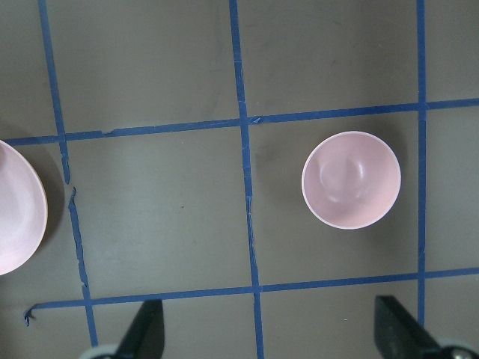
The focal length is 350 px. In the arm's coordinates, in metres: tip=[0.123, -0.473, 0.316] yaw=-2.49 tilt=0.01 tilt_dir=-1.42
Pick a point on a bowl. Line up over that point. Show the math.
Bowl: at (352, 172)
Going straight down, the gripper lands at: (250, 201)
Gap right in the image ≈ 0.137 m
Gap up in the image ≈ 0.036 m
Image right, in the arm's axes = (cos(yaw), sin(yaw)) = (cos(-2.49), sin(-2.49)) = (-0.795, -0.606)
Image up, in the arm's axes = (-sin(yaw), cos(yaw)) = (0.606, -0.795)
Move = gap right · image right + gap up · image up = 0.137 · (-0.795, -0.606) + 0.036 · (0.606, -0.795) = (-0.087, -0.112) m
Goal = tip + move = (0.123, -0.473) + (-0.087, -0.112) = (0.036, -0.585) m
Length of the move = √((-0.087)² + (-0.112)²) = 0.142 m
Lined up before moving (within 0.02 m)? 0.142 ≥ 0.02, so no
